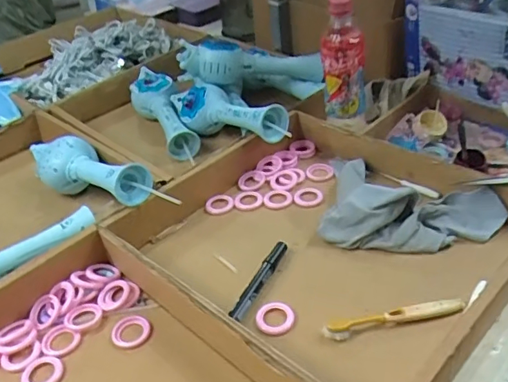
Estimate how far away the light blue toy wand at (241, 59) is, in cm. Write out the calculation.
Edges: (177, 58), (323, 70)
Actual span parallel to the image plane ≈ 23.6 cm
Apparent span = √((323 − 177)² + (70 − 58)²) = 146 px
Focal length ≈ 500 px
Depth = focal length × actual span ÷ apparent span = 500 × 23.6 ÷ 146 = 80.8 cm
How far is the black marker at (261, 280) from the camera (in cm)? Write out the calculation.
Edges: (284, 242), (233, 319)
Actual span parallel to the image plane ≈ 9.8 cm
Apparent span = √((284 − 233)² + (319 − 242)²) = 92 px
Depth = focal length × actual span ÷ apparent span = 500 × 9.8 ÷ 92 = 53.3 cm
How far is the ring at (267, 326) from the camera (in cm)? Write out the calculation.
Edges: (255, 318), (295, 318)
Actual span parallel to the image plane ≈ 4.0 cm
Apparent span = 295 − 255 = 40 px
Depth = focal length × actual span ÷ apparent span = 500 × 4.0 ÷ 40 = 50.0 cm
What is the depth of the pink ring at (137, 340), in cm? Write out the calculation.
Edges: (111, 332), (151, 332)
Actual span parallel to the image plane ≈ 4.0 cm
Apparent span = 151 − 111 = 40 px
Depth = focal length × actual span ÷ apparent span = 500 × 4.0 ÷ 40 = 50.0 cm
